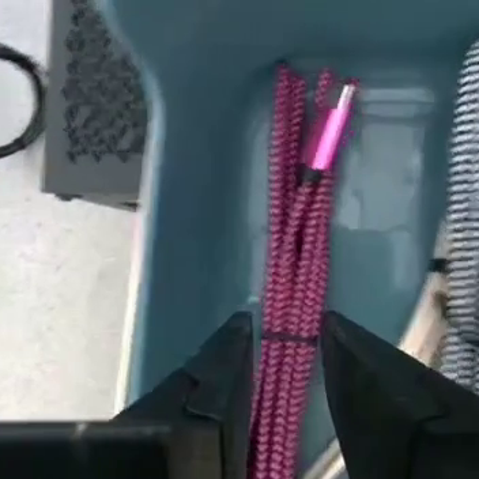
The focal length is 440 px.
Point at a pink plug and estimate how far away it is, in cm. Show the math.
Pixel: (340, 113)
Opposite edges: (317, 169), (347, 85)
Size in the image = √((347 − 317)² + (169 − 85)²) = 89 px
Actual size ≈ 2.6 cm
Distance = focal length × actual size / size in the image = 440 × 2.6 / 89 = 12.9 cm
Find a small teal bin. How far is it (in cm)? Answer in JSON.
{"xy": [207, 45], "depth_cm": 10.8}
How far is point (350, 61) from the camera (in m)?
0.13
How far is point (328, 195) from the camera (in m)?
0.13
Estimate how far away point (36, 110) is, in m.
1.09
